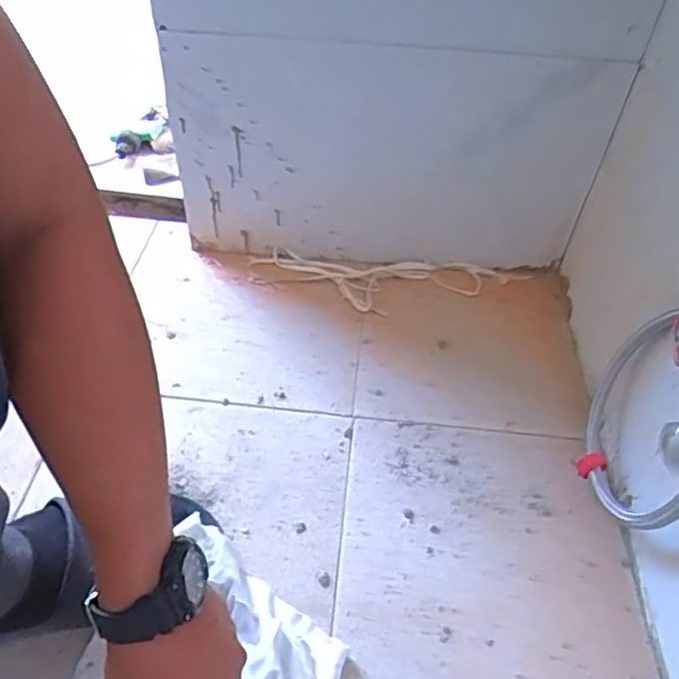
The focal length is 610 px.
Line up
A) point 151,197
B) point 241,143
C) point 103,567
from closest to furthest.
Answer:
point 103,567 → point 241,143 → point 151,197

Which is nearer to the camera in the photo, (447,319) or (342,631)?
(342,631)

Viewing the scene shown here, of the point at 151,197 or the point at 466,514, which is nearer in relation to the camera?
the point at 466,514

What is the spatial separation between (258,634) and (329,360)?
0.308 m

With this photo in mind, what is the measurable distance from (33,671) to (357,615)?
259 millimetres

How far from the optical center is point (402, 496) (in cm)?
59.5

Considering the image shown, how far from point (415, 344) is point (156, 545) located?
0.438 metres

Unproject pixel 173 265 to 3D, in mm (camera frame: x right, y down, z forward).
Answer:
(-230, -103, 840)

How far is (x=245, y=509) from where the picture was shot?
1.896 feet

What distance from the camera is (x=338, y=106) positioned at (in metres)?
0.669

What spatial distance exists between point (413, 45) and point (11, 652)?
63.7 cm

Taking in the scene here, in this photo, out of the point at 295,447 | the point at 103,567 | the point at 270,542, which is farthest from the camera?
the point at 295,447

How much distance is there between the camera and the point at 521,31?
1.907ft

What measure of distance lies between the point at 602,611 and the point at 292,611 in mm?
270

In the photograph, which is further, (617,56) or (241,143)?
(241,143)

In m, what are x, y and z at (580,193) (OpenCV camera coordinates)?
(0.299, -0.181, 0.754)

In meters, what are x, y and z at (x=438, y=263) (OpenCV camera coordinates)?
(0.136, -0.104, 0.830)

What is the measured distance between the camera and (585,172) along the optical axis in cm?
72.2

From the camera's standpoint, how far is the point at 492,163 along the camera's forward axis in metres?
0.721

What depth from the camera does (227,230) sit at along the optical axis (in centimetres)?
81.7

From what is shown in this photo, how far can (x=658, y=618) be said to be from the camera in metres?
0.507

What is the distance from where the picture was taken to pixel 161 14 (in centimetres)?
62.1

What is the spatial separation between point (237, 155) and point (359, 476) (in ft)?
1.339
